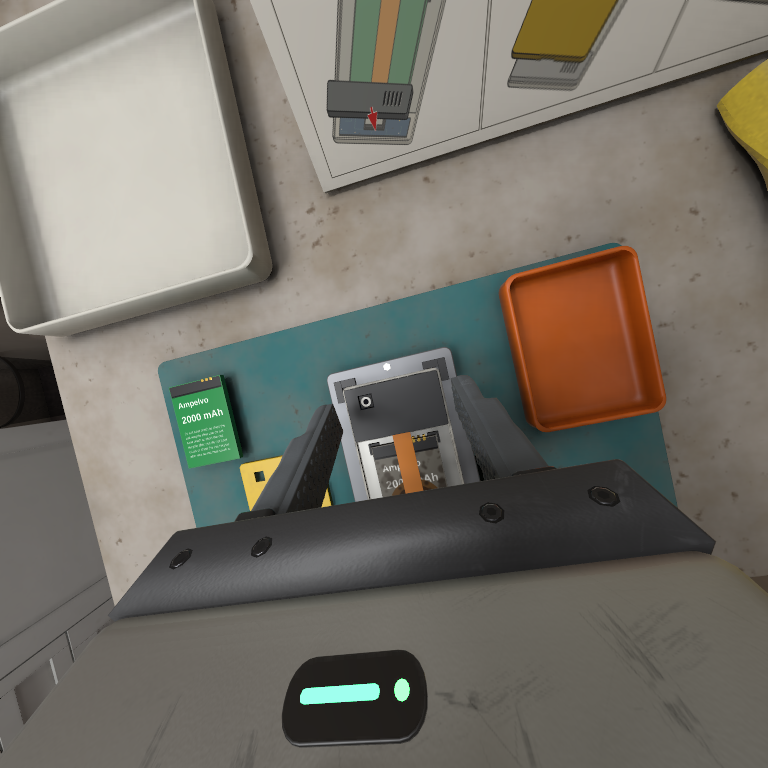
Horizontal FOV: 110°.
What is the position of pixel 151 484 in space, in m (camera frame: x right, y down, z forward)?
(-0.198, 0.086, 0.229)

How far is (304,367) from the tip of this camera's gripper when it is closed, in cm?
8.7

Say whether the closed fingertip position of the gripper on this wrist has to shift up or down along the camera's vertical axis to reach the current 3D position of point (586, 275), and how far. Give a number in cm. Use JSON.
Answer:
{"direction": "up", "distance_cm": 8.2}

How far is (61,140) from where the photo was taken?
21.8cm

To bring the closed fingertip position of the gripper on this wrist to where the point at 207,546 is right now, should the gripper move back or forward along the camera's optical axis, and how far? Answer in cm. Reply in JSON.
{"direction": "back", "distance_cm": 8.8}

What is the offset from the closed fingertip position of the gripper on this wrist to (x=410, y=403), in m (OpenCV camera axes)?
(0.011, 0.000, 0.022)

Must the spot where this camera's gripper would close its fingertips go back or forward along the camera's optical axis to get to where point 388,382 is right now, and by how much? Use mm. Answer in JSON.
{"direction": "forward", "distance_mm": 23}

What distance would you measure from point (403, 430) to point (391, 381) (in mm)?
33

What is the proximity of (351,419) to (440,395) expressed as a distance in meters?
0.06

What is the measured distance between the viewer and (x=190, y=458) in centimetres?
20.6

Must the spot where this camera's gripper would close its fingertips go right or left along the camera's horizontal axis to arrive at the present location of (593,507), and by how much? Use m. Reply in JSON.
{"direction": "right", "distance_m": 0.033}

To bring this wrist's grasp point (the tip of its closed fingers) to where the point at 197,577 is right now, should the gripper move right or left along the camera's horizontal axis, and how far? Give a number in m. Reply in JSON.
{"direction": "left", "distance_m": 0.045}

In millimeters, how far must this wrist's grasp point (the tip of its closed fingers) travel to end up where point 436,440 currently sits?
44

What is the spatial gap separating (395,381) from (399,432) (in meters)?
0.03

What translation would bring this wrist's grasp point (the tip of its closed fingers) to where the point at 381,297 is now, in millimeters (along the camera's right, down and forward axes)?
(-8, -76, 45)

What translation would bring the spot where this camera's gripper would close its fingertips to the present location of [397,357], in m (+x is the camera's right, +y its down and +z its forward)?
(0.004, -0.031, 0.042)

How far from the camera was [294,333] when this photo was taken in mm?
202

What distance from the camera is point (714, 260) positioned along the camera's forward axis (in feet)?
0.56

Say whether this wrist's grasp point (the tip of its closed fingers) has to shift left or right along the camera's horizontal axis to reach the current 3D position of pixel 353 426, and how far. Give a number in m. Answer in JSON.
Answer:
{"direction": "left", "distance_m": 0.026}

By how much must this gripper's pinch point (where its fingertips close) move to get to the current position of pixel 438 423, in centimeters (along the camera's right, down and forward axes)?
(2.9, 1.3, 2.1)
